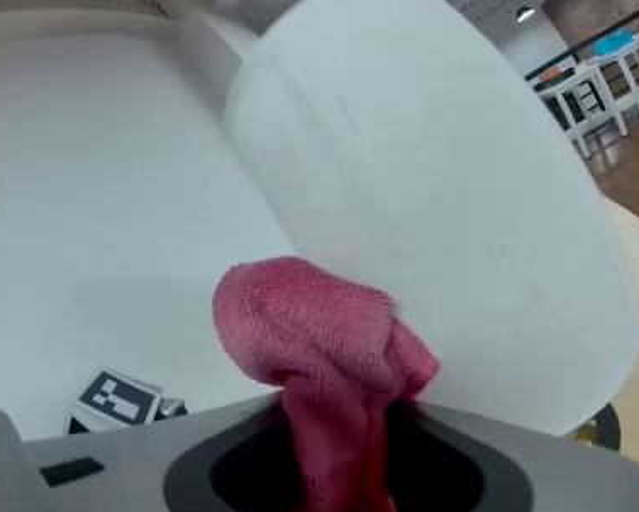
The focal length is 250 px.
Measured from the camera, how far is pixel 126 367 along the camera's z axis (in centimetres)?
53.4

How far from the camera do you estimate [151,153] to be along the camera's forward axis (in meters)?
0.883

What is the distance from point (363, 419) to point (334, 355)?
0.089 feet

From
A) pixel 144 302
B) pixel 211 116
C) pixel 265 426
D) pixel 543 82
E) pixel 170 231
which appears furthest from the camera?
pixel 543 82

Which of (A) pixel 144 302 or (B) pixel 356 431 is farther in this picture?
(A) pixel 144 302

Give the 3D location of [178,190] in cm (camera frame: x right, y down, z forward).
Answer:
(-53.1, -24.6, 90.5)

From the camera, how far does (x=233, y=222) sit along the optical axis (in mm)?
1012

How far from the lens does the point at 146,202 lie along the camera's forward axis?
0.791 metres

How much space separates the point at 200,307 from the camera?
29.84 inches

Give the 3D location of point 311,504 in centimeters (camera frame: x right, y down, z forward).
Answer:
(-0.6, 9.5, 7.4)

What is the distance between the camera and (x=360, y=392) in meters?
0.085

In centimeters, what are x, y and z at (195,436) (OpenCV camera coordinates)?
(-3.8, 5.2, 6.2)

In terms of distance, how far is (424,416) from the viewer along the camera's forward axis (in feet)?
0.243

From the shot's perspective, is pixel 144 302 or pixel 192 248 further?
pixel 192 248

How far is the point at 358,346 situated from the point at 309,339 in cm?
1.7

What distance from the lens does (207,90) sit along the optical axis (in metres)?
1.281

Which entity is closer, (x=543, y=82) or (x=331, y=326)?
(x=331, y=326)

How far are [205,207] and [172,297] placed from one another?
15.43 inches

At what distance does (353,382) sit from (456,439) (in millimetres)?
40

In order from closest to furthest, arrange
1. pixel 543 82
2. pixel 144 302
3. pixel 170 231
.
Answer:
1. pixel 144 302
2. pixel 170 231
3. pixel 543 82

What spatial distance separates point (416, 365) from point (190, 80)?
1.702 m

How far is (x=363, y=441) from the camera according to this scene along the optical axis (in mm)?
80

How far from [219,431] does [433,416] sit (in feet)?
0.230
